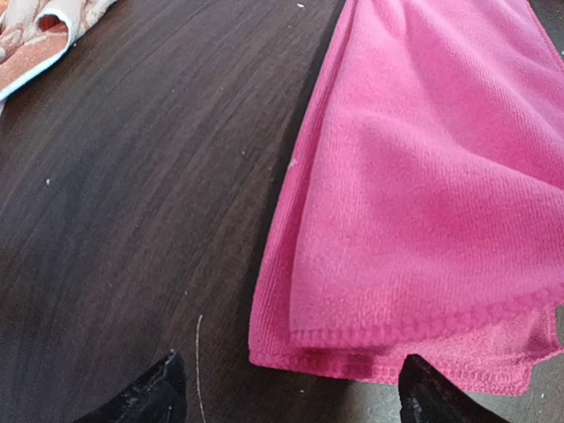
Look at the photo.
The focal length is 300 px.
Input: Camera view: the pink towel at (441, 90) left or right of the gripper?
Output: Right.
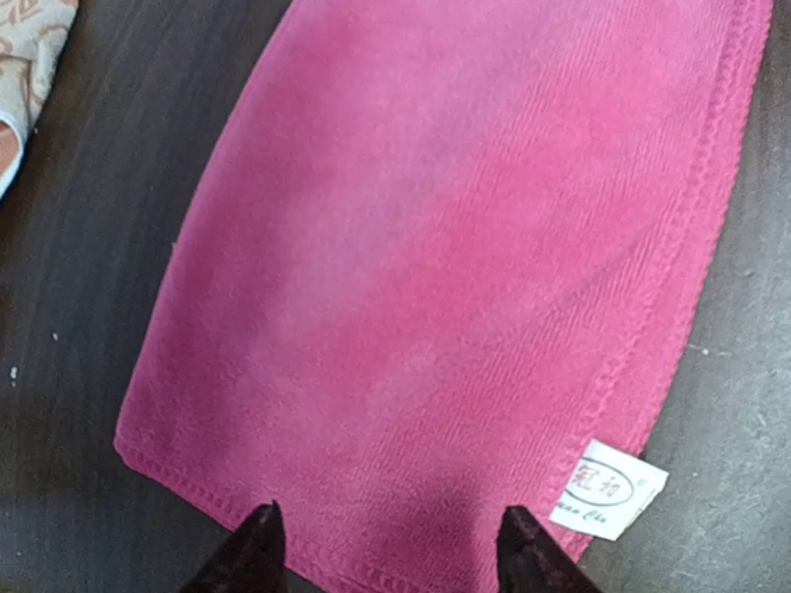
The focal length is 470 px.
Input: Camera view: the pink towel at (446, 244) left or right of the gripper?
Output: Right.
